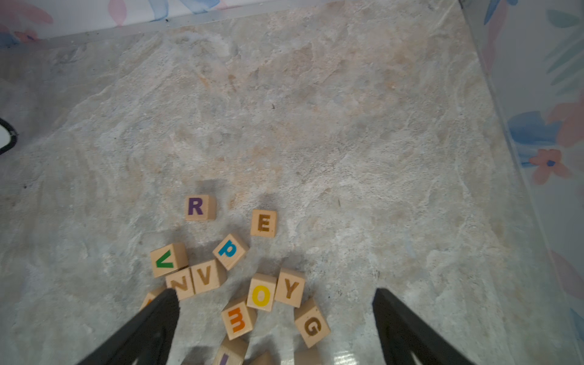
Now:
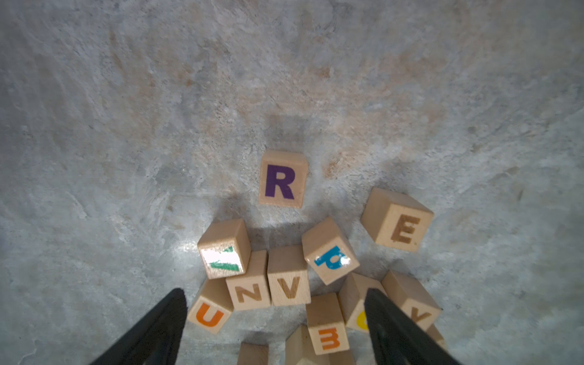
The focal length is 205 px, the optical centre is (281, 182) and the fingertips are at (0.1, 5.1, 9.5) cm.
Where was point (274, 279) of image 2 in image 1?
[195, 270]
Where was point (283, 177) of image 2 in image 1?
[196, 203]
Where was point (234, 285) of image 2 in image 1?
[170, 279]
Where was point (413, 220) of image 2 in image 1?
[266, 217]
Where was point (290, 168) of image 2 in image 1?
[200, 198]
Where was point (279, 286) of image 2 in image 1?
[198, 275]
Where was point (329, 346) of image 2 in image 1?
[237, 328]
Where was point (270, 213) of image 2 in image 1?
[200, 236]
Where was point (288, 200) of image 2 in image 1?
[200, 215]
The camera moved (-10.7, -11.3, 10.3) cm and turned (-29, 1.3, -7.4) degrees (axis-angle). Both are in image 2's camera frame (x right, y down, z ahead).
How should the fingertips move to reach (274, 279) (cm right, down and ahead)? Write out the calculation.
Match in image 1: (195, 270)
Lens distortion: small
Without the rotation = (195, 270) rotated by (29, -1.3, 7.4) degrees = (192, 151)
Shift in y = 151 - 279 = -128 px
Pixels from centre = 151 - 182 = -31 px
Depth = (focal length × move down - pixels from centre × move ahead) / shift = (205 × (-11.3) - (-31) × 10.3) / (-128) = (-2316.5 - (-319.3)) / (-128) = -1997.2 / (-128) = 15.6 cm
Right of the camera ≈ -0.5 cm
Down from the camera ≈ 6.9 cm
From the fingertips = (right, down, depth) - fingertips = (-0.5, 6.9, 15.6) - (0.1, 5.1, 9.5) = (-0.6, 1.8, 6.1) cm
Between the fingers? no
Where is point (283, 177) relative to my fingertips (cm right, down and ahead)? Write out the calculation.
Match in image 1: (196, 203)
Lens distortion: small
Without the rotation = (196, 203) rotated by (29, -1.3, 7.4) degrees = (187, 81)
Shift in x = 187 - 283 = -96 px
Pixels from centre = 187 - 281 = -94 px
Depth = (focal length × move right - pixels from centre × move ahead) / shift = (205 × (-10.7) - (-94) × 10.3) / (-96) = (-2193.5 - (-968.2)) / (-96) = -1225.3 / (-96) = 12.8 cm
Right of the camera = (x - centre x) × depth / focal length = (283 - 281) × 12.8 / 205 = 0.1 cm
Down from the camera = (y - centre y) × depth / focal length = (177 - 182) × 12.8 / 205 = -0.3 cm
From the fingertips = (right, down, depth) - fingertips = (0.1, -0.3, 12.8) - (0.1, 5.1, 9.5) = (0.0, -5.4, 3.3) cm
Between the fingers? no
